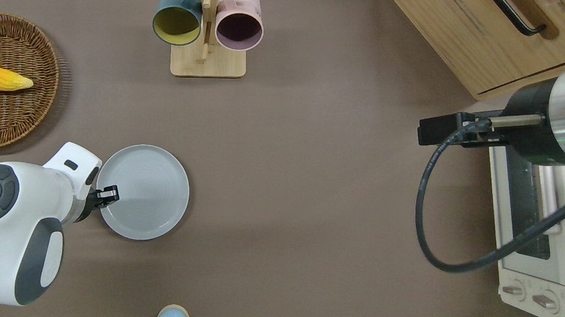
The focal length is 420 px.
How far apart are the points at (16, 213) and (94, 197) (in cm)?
21.6
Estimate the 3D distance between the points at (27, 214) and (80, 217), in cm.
18.2
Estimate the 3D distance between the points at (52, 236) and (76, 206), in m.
0.09
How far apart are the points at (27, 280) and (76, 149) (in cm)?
20.8
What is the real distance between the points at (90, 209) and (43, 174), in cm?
16.6
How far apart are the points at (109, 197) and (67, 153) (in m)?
0.14
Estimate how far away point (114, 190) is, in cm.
75.1
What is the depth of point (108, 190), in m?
0.74
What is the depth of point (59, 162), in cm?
64.3
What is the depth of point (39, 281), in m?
0.52
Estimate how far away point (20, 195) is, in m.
0.50
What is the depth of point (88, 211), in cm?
69.2
